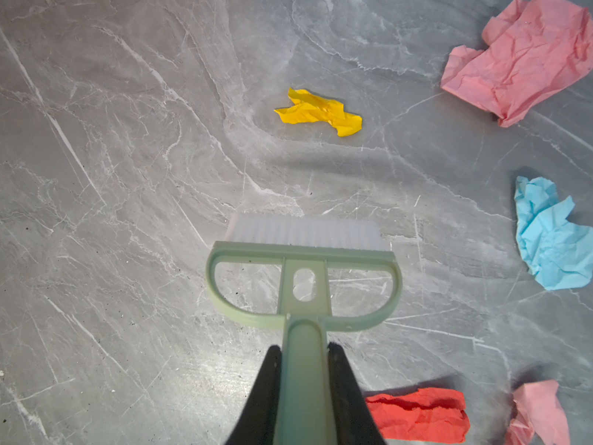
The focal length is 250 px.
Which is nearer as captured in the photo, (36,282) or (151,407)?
(151,407)

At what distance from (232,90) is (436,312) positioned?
292mm

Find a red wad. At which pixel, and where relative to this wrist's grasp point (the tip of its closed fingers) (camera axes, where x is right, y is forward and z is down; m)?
(419, 414), offset (0.105, 0.122, 0.108)

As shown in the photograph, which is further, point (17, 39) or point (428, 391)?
point (17, 39)

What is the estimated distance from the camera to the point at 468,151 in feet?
0.753

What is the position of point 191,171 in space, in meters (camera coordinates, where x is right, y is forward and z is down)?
(-0.112, 0.270, -0.051)

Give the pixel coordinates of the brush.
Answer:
(304, 270)

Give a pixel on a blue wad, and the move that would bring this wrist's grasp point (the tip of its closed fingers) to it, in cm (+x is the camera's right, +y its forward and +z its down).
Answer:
(551,238), offset (21.6, 11.1, -3.5)

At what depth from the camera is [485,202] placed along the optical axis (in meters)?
0.224

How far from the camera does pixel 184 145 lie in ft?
0.896

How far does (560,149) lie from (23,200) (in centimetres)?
56.4

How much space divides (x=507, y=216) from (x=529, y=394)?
13.8cm

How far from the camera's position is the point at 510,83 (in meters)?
0.206

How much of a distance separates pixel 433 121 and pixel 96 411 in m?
0.435

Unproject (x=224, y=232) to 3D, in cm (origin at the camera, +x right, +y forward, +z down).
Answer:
(-7.4, 26.0, 0.9)

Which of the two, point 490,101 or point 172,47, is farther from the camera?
point 172,47

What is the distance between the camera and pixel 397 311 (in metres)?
0.230

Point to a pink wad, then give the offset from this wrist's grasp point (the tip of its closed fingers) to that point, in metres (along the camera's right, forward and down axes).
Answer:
(524, 61), offset (0.190, 0.105, -0.175)

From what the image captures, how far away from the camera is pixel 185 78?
0.279 meters

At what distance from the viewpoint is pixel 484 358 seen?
21.7 centimetres

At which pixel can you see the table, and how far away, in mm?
(112, 193), 282 mm

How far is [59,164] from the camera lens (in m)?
0.295
